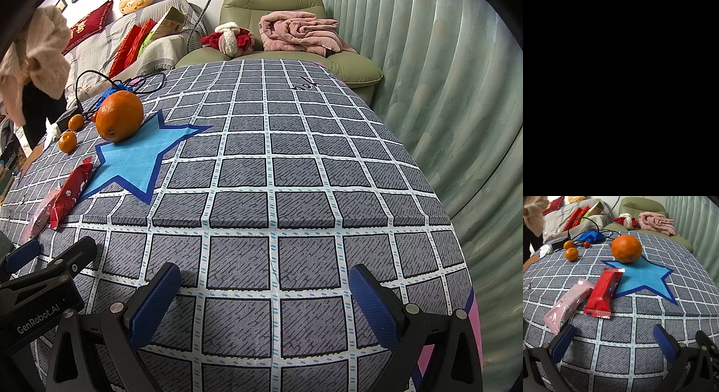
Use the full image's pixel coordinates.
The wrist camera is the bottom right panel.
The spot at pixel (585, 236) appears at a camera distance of 26 cm.
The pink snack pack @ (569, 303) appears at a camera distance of 11 cm.
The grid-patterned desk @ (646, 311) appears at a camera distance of 12 cm.
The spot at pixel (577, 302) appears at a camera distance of 11 cm.
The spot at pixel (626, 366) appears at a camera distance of 8 cm.
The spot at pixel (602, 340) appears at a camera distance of 10 cm.
